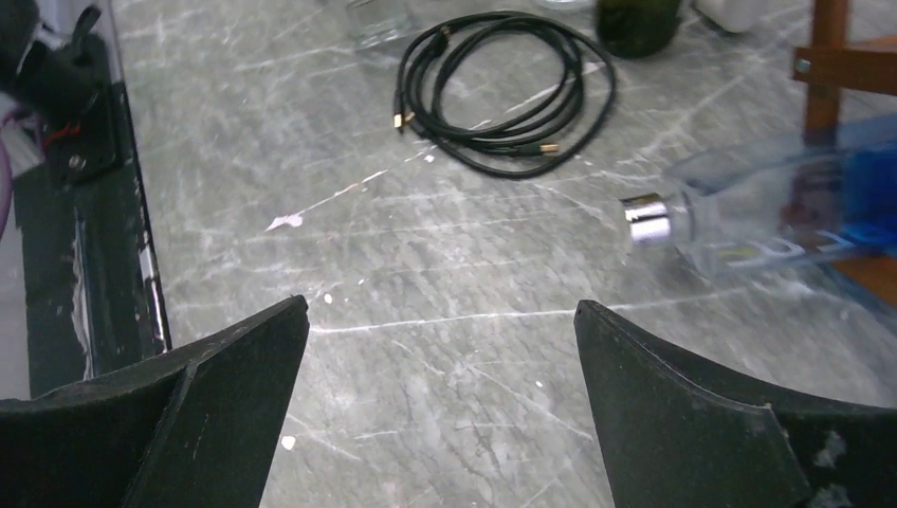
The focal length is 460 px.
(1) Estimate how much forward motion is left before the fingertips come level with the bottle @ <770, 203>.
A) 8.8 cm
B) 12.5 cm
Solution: A
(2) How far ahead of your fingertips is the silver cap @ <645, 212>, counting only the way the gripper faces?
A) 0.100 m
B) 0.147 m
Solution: A
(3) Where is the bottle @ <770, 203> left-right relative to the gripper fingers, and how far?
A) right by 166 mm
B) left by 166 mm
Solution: A
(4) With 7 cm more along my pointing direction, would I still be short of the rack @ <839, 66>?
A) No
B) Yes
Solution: B
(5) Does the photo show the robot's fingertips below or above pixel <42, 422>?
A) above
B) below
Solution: A
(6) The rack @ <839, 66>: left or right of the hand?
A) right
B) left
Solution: A
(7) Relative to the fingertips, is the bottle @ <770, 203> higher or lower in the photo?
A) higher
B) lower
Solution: A
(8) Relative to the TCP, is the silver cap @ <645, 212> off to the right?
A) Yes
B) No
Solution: A
